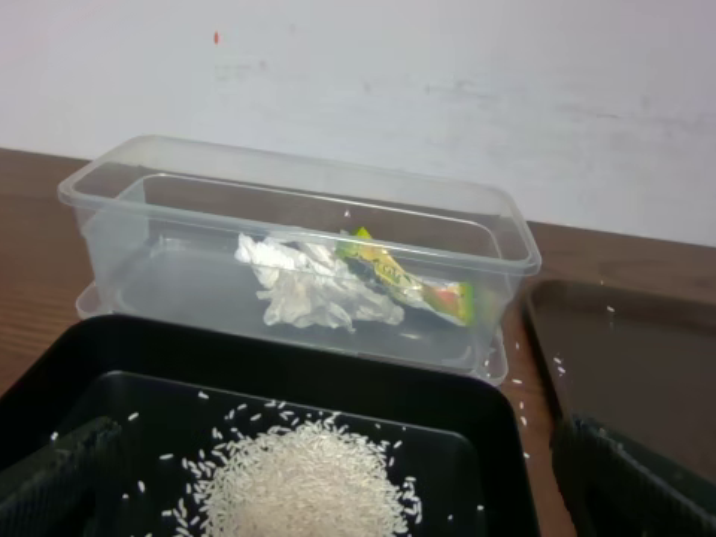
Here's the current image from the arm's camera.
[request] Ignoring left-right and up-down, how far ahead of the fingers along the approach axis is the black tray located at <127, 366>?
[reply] 18.8 cm
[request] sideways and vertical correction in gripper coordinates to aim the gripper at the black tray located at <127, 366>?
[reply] Left by 13.9 cm and down by 12.6 cm
